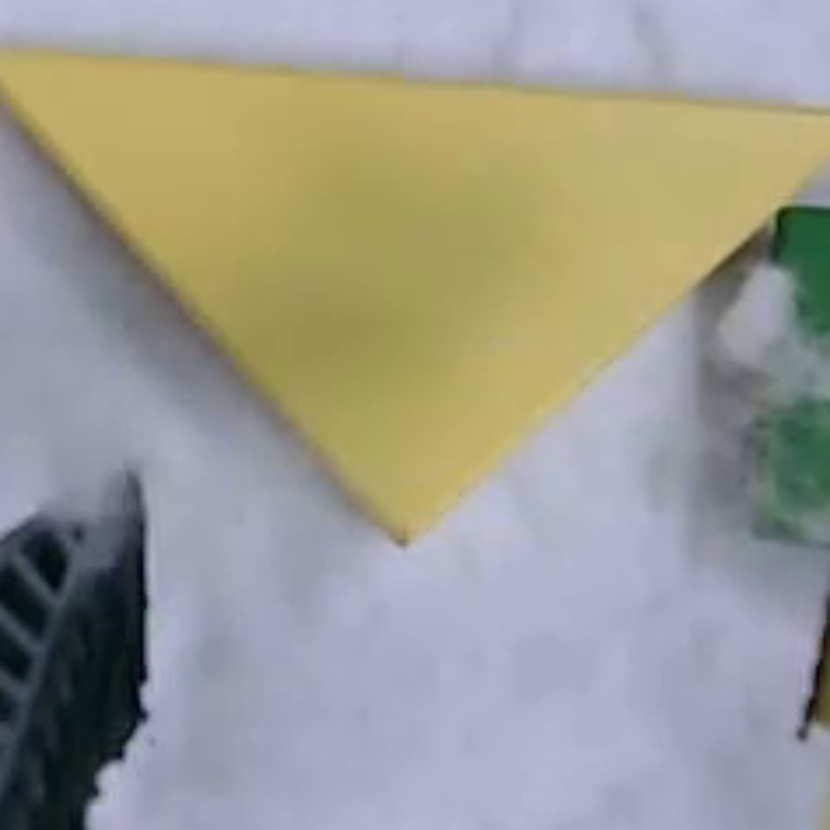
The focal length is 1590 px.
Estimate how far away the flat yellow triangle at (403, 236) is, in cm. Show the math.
Physical size ~ 4.2 cm
Opposite edges: (381, 526), (415, 79)
Size in the image = sqrt((415 - 381)**2 + (526 - 79)**2) = 448 px
Distance = focal length * physical size / size in the image = 1590 * 4.2 / 448 = 14.9 cm
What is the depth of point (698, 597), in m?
0.160
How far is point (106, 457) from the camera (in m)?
0.154
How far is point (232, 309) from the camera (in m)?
0.147
